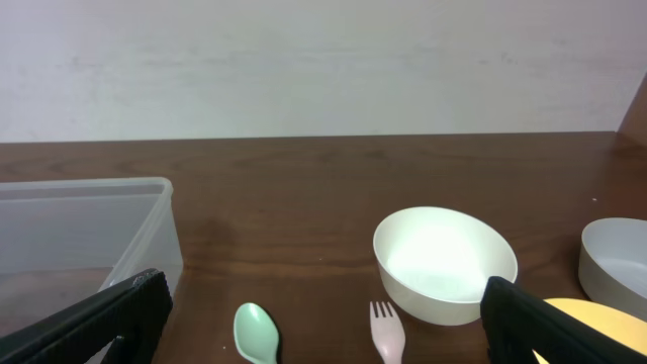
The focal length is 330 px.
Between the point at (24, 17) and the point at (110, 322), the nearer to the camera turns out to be the point at (110, 322).
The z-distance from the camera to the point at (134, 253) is 22 cm.
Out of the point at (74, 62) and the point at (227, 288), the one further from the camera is the point at (74, 62).
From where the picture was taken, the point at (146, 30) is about 51 cm away.
